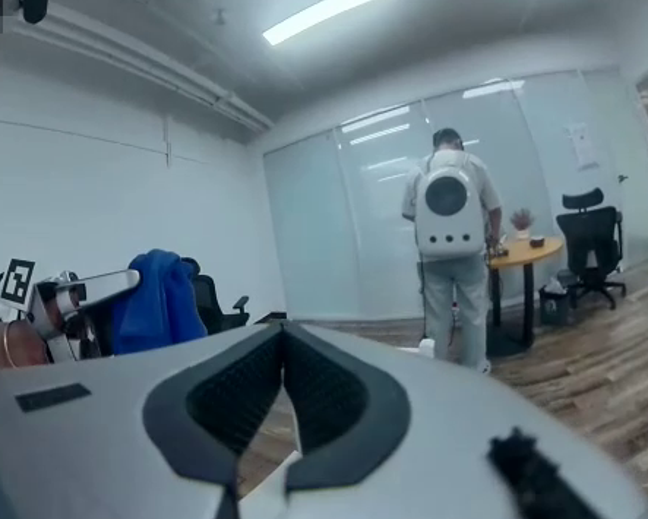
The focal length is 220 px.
The cloth at <154, 298> is how far from the camera? Reply in plain English.

It's about 0.20m away.

Please compute the straight-line distance between the cloth at <154, 298> and point <460, 145>. Reply in plain English.

They're about 1.59m apart.

I'd like the distance from the camera to point <262, 258>. Reply in plain English.

It's 2.95m away.

I want the one farther from the camera, point <413, 284> or point <474, 179>. Reply in plain English.

Point <413, 284> is further.

Could you check which is nearer to the camera, point <108, 167> or point <318, 79>? Reply in plain English.

That's point <108, 167>.

What's the distance between point <318, 79> and point <108, 167>? Reply in plain English.

2.62m or so.

At what distance from the camera does point <460, 145> appear? Reply in plain English.

Somewhere near 1.17m.

